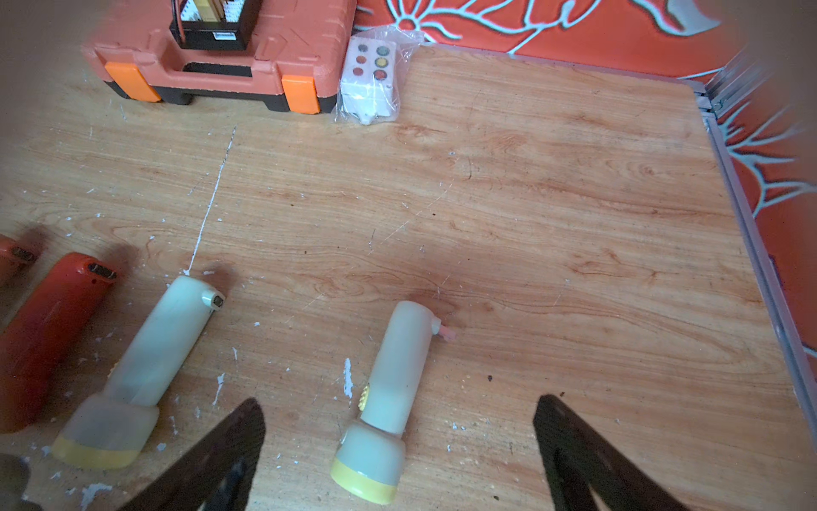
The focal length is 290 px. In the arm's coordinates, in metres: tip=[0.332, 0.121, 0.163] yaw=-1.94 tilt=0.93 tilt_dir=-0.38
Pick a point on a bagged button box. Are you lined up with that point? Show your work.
Bagged button box: at (369, 83)
Going straight down, the gripper lands at: (396, 406)
Error right in the image ~ -0.036 m
Error up in the image ~ 0.298 m
Image right, in the arm's axes = (cos(yaw), sin(yaw)) = (cos(-1.94), sin(-1.94)) = (-0.361, -0.933)
Image up, in the arm's axes = (-sin(yaw), cos(yaw)) = (0.933, -0.361)
Move = error right * image right + error up * image up = -0.036 * (-0.361, -0.933) + 0.298 * (0.933, -0.361) = (0.291, -0.074) m
Goal = tip + move = (0.332, 0.121) + (0.291, -0.074) = (0.623, 0.047) m
Distance to move = sqrt(0.291**2 + (-0.074)**2) = 0.300 m
Lined up (within 0.02 m)? 0.300 >= 0.02, so no
